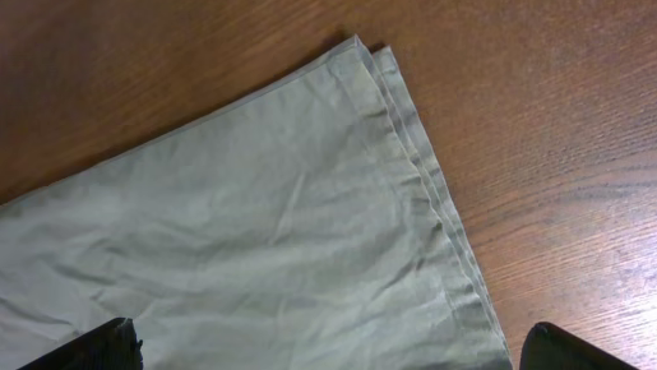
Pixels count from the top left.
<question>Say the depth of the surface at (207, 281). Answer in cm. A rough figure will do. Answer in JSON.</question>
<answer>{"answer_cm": 32}</answer>
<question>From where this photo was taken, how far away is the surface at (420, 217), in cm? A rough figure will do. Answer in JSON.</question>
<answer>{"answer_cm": 27}</answer>
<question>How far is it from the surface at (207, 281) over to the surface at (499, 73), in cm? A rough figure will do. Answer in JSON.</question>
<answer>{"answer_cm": 25}</answer>
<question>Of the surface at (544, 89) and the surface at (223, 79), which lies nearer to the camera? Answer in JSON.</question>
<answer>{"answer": "surface at (544, 89)"}</answer>
